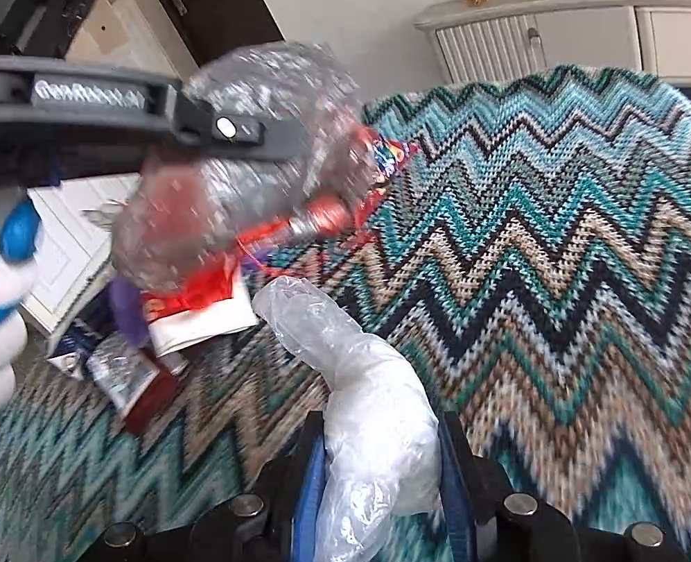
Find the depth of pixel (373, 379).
11.8 centimeters.

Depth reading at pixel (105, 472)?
20.2 centimeters.

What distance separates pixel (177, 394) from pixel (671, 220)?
27.3 centimeters.

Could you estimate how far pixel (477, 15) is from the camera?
98.1 centimeters.

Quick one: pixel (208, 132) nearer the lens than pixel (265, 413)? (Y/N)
Y.

